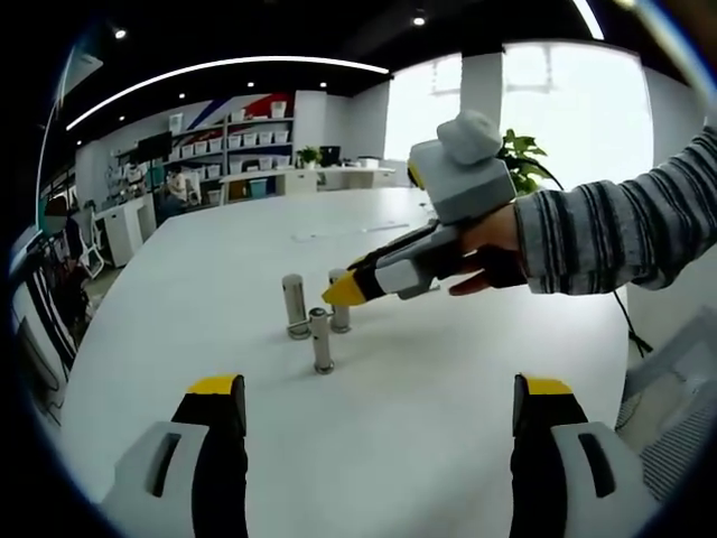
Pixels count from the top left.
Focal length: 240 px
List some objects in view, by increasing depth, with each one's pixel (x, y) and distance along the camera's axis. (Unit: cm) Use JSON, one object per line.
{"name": "silver metal cylinder", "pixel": [318, 318], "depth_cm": 16.7}
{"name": "silver metal cylinder", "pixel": [297, 326], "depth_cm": 22.4}
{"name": "silver metal cylinder", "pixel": [340, 322], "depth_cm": 23.8}
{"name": "green potted plant", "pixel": [309, 156], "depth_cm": 289.4}
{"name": "white storage bin", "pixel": [199, 148], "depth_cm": 335.4}
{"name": "white storage bin", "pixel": [234, 140], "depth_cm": 360.8}
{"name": "white storage bin", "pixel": [213, 170], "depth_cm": 367.7}
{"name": "white storage bin", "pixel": [250, 138], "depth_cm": 372.6}
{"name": "white storage bin", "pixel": [278, 109], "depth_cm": 377.3}
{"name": "white storage bin", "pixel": [264, 138], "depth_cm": 389.1}
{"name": "white storage bin", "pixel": [280, 137], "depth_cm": 406.3}
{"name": "white storage bin", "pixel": [281, 161], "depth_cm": 427.1}

